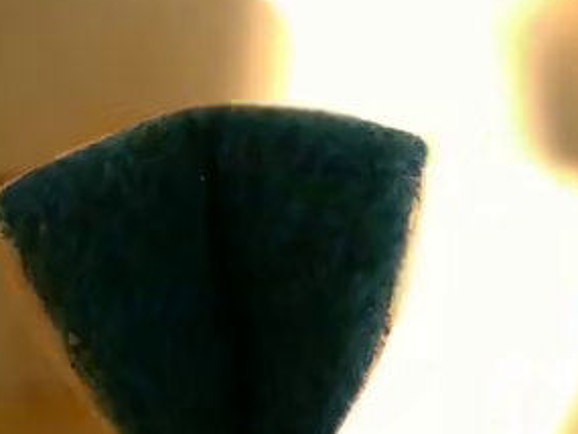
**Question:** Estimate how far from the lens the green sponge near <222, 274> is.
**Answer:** Around 7.4 centimeters.

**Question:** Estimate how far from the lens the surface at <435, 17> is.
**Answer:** Around 13.9 centimeters.

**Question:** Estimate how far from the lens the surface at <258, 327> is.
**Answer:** Around 7.3 centimeters.

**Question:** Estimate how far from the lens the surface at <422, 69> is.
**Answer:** Around 14.0 centimeters.

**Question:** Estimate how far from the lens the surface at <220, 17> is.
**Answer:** Around 11.2 centimeters.

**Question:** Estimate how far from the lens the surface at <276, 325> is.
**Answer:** Around 7.3 centimeters.

